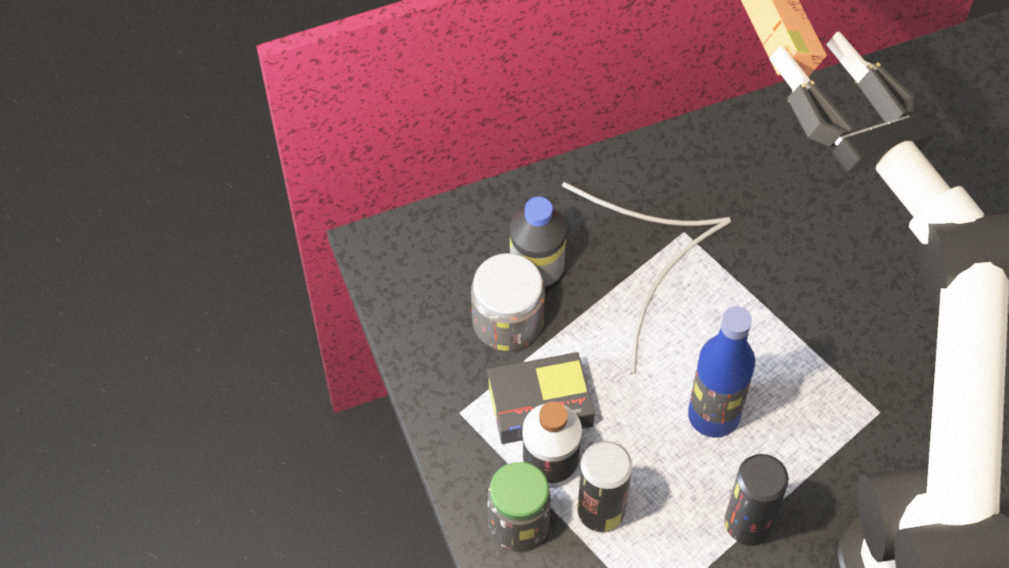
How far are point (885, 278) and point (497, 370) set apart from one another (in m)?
0.478

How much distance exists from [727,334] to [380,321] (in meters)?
0.451

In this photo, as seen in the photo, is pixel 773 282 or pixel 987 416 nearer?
pixel 987 416

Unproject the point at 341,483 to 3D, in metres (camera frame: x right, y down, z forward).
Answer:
(-0.268, 0.328, 2.924)

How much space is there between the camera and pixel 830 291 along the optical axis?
2079 mm

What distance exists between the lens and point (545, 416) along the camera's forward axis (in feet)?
6.109

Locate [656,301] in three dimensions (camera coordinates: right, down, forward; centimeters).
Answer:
(17.7, 2.1, 207.2)

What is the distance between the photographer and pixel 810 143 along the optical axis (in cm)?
217.8

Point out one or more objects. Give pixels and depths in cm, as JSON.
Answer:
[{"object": "bottle", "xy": [552, 442], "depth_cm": 187.4}]

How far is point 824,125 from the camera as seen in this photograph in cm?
186.3

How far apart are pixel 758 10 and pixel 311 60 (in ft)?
1.780

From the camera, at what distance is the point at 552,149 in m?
2.521

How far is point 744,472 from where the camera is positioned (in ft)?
5.985

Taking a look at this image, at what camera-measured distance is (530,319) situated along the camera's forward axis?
1989 millimetres

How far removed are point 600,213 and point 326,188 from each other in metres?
0.440

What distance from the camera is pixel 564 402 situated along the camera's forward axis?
77.54 inches

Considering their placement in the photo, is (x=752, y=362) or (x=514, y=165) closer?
(x=752, y=362)
